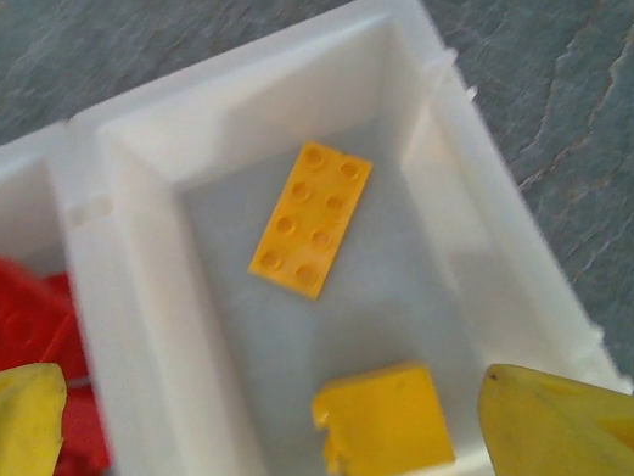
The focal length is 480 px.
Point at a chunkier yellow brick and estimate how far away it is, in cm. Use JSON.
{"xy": [387, 423], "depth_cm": 16.2}
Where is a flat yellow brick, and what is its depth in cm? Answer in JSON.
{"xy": [312, 218], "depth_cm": 20.5}
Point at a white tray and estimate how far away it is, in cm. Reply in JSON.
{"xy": [127, 286], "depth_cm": 14.1}
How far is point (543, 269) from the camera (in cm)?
12.5
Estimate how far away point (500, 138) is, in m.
0.213
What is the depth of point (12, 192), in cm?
16.7
